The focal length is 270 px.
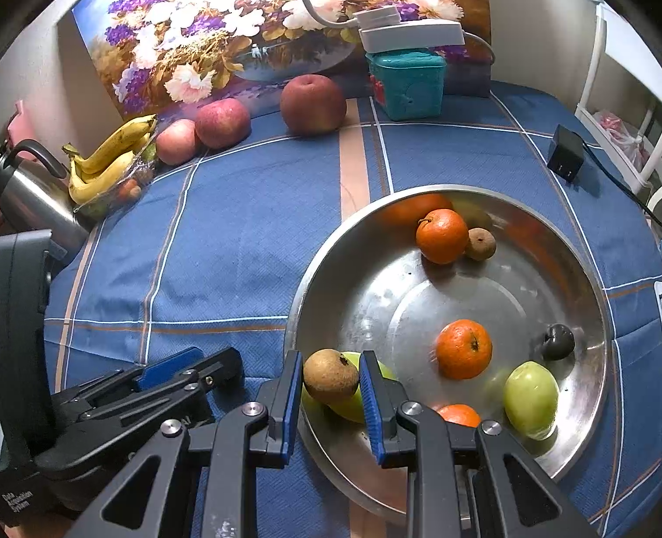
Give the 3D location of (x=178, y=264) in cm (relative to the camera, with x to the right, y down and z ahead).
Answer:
(-15.6, -0.7, 24.3)

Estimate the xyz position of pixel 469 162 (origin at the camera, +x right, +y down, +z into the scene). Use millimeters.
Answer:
(142, -113, 235)

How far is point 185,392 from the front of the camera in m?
0.101

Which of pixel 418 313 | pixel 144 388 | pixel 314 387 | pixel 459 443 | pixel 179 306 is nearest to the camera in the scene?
pixel 459 443

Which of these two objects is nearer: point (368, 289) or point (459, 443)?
point (459, 443)

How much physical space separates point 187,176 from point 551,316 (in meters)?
0.425

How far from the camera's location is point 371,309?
18.8 centimetres

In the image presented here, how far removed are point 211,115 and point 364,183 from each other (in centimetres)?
22.2

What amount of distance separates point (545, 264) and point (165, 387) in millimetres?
270

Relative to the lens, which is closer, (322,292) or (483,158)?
(322,292)

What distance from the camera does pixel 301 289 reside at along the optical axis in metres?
0.169

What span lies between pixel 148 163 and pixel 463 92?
0.475 m

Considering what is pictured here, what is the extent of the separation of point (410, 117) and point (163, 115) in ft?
1.228

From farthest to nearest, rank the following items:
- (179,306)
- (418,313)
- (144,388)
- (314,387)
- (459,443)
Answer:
(179,306) → (418,313) → (144,388) → (314,387) → (459,443)

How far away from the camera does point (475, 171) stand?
22.8cm

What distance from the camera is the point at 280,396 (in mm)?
83

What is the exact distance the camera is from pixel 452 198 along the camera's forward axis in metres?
0.186

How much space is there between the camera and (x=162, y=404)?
9.2cm

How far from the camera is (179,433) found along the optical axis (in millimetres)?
59

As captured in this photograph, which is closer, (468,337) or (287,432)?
(287,432)

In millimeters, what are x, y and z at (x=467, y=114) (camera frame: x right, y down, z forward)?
(177, -206, 276)

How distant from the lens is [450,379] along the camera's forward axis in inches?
6.12

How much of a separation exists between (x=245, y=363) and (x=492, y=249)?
20.3 centimetres
